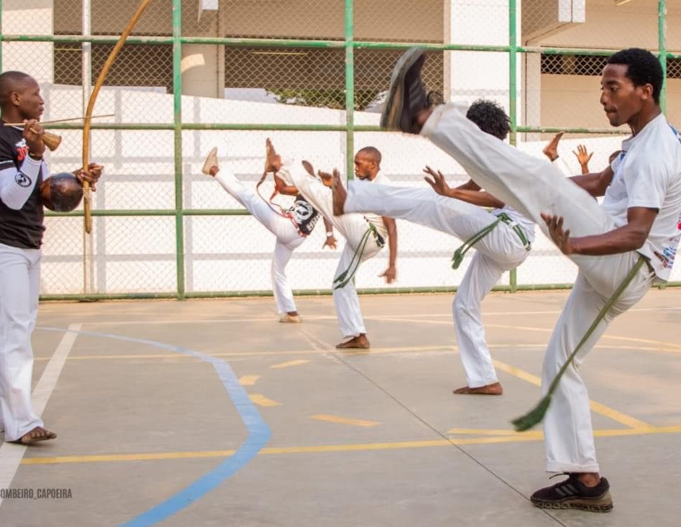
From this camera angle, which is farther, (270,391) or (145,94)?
(145,94)

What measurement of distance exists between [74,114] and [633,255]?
11.4m

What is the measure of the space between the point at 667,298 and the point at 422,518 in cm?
1060

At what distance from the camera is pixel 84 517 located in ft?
13.3

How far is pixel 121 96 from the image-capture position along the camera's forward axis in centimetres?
1424

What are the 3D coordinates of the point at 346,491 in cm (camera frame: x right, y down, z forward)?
(3, 104, 445)

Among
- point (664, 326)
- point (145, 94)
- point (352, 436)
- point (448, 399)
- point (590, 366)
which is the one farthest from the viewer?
point (145, 94)

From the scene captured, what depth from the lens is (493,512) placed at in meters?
4.10

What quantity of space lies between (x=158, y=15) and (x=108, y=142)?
17.3 ft

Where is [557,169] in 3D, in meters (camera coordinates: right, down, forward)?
(0.93, -0.40, 4.21)

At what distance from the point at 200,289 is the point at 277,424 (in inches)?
345

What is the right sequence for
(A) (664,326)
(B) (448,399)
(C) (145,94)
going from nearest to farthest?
(B) (448,399)
(A) (664,326)
(C) (145,94)

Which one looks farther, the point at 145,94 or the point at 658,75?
the point at 145,94

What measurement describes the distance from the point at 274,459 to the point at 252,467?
0.18m

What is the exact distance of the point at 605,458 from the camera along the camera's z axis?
5.04 metres

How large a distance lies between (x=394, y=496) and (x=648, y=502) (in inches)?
43.4

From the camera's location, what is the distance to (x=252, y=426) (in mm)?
5836

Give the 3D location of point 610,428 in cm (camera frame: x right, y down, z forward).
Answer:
(157, 96, 570)

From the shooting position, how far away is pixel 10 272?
17.5ft

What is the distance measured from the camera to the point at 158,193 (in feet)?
47.1

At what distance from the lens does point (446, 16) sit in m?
15.7

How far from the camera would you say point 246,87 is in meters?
20.7
